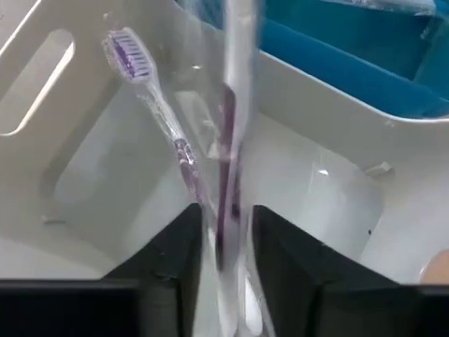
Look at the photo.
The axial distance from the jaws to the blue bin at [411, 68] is 10.6 cm.
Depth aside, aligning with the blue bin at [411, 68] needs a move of 12.4 cm to the right and 5.2 cm up.
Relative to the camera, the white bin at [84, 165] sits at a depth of 19.6 cm.
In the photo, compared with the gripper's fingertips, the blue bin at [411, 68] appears higher.
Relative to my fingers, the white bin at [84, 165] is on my left.
